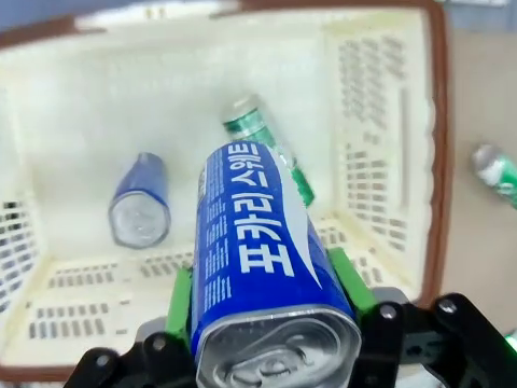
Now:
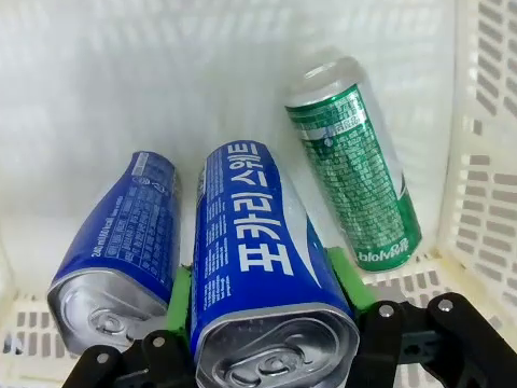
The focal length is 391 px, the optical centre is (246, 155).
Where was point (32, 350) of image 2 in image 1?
[70, 289]
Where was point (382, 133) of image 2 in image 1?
[276, 134]
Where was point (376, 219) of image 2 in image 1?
hidden
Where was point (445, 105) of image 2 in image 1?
[323, 117]
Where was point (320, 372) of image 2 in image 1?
moved
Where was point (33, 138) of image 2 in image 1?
[72, 148]
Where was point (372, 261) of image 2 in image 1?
hidden
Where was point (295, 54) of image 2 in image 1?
[226, 93]
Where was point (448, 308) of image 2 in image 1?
on the gripper
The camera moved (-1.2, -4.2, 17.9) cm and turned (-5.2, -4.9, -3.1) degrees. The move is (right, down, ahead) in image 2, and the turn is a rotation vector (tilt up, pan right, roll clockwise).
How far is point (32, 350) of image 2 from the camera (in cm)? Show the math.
Match in image 1: (70, 289)
Lens distortion: too large to triangulate
Estimated depth ≈ 22.1 cm
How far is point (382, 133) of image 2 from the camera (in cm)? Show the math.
Match in image 1: (276, 134)
Lens distortion: too large to triangulate
Estimated depth ≈ 21.7 cm
